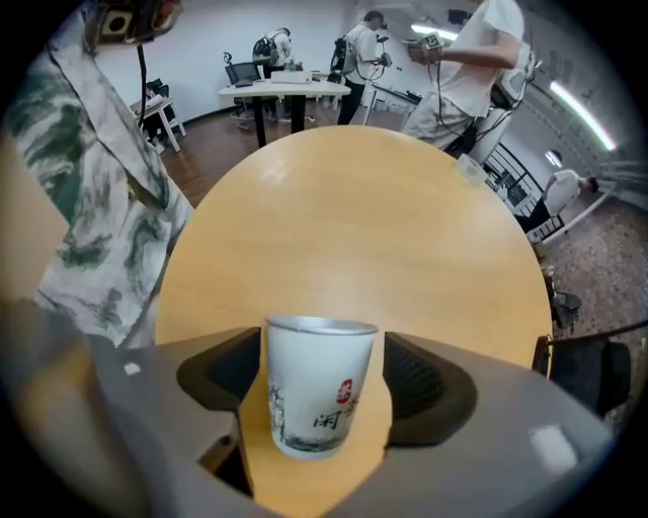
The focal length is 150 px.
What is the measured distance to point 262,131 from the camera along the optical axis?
1011 millimetres

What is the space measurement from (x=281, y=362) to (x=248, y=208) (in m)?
0.178

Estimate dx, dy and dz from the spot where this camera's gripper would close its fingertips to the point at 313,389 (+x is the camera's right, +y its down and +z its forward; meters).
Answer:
(0.002, 0.010, -0.047)

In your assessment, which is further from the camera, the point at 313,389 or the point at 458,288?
the point at 458,288

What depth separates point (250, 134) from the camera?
5.011ft

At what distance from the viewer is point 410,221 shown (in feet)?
0.686

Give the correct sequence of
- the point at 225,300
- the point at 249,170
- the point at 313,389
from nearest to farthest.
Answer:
1. the point at 313,389
2. the point at 225,300
3. the point at 249,170

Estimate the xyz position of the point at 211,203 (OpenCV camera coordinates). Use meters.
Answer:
(-0.155, -0.073, 0.175)

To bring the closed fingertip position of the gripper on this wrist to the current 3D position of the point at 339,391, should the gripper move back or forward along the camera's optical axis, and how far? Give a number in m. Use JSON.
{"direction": "back", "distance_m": 0.046}

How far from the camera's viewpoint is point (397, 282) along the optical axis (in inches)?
6.43

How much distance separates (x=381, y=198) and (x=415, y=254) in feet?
0.327

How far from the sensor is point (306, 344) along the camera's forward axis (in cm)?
6.2

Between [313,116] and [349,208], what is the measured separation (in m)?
2.627

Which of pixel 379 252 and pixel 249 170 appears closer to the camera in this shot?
pixel 379 252

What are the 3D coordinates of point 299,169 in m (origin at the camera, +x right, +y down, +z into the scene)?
(-0.041, -0.142, 0.225)

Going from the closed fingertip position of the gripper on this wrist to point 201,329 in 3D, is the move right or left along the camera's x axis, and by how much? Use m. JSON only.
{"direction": "left", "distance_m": 0.110}

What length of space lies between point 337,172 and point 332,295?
0.200m

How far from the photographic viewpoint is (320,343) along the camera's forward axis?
0.061m

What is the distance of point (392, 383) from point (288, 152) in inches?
13.26

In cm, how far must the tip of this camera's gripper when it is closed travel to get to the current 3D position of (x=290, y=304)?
4.2

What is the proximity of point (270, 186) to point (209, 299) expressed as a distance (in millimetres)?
166

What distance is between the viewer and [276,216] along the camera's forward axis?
7.09 inches

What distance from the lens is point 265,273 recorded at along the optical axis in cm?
14.8

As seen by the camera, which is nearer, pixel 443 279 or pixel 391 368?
pixel 391 368

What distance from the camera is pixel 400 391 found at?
0.057m

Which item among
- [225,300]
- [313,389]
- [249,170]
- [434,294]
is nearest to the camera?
[313,389]

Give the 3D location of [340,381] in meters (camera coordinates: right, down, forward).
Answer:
(0.008, 0.060, 0.061)
